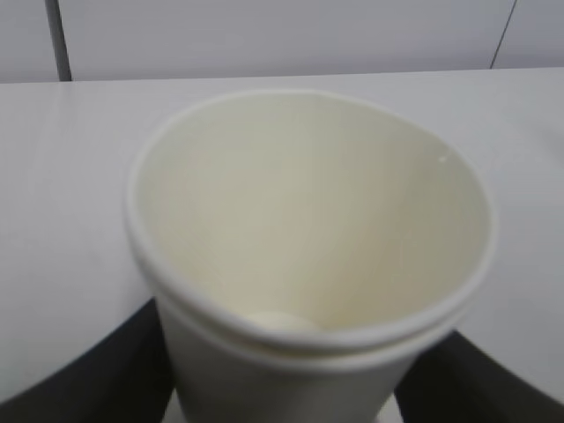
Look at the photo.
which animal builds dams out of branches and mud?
Beavers build dams from branches and mud.
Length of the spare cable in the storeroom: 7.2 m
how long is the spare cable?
7.2 m
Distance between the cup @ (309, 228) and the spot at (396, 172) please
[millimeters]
35 millimeters
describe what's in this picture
A close-up of a blurry, cream-coloured, cup-like object in front of a plain light grey surface, with dark shapes on either side at the bottom edge.
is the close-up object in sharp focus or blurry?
It's blurry.
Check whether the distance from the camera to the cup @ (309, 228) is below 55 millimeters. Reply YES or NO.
NO
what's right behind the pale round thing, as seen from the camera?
A plain, light grey flat surface is behind it.
